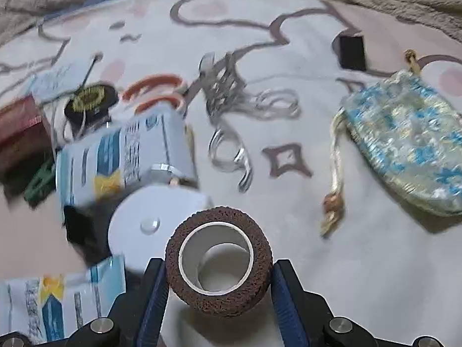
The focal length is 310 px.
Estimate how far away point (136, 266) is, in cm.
14.3
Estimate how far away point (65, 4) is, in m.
0.486
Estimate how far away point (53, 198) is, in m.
0.197
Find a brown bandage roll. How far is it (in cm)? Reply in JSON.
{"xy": [222, 225], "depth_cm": 12.3}
